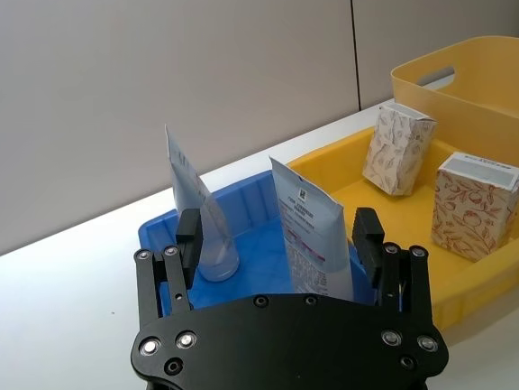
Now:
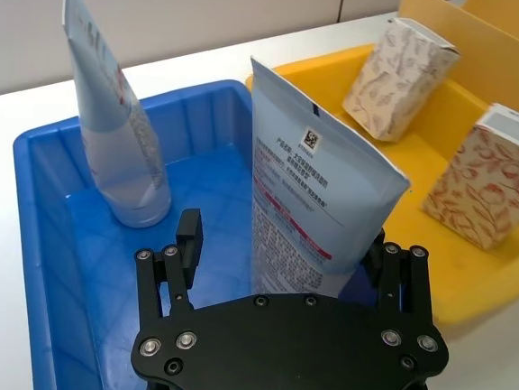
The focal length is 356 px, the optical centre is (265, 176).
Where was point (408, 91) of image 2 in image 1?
[403, 154]
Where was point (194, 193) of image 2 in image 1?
[255, 253]
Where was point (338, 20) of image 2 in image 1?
[360, 109]
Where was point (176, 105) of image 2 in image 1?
[236, 192]
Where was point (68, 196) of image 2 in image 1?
hidden
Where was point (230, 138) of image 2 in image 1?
[278, 211]
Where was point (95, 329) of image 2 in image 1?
hidden
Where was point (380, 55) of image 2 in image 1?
[379, 132]
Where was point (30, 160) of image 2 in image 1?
[148, 240]
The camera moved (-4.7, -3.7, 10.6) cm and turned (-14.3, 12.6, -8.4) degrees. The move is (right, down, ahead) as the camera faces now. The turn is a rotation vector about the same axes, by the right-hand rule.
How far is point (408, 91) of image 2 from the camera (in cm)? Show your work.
Match in image 1: (403, 154)
Lens distortion: small
Without the rotation = (403, 154) rotated by (14.3, -12.6, 8.4) degrees = (330, 80)
Disparity in x = 330 - 408 = -78 px
Pixels from centre = 330 - 265 = 65 px
Depth = (focal length * move right - pixels from centre * move ahead) / disparity = (356 * (-4.7) - 65 * 10.6) / (-78) = (-1673.2 - 689) / (-78) = -2362.2 / (-78) = 30.3 cm
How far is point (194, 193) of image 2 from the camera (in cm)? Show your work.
Match in image 1: (255, 253)
Lens distortion: small
Without the rotation = (255, 253) rotated by (14.3, -12.6, 8.4) degrees = (171, 156)
Disparity in y = 156 - 193 = -37 px
Pixels from centre = 156 - 176 = -20 px
Depth = (focal length * move down - pixels from centre * move ahead) / disparity = (356 * (-3.7) - (-20) * 10.6) / (-37) = (-1317.2 - (-212)) / (-37) = -1105.2 / (-37) = 29.9 cm
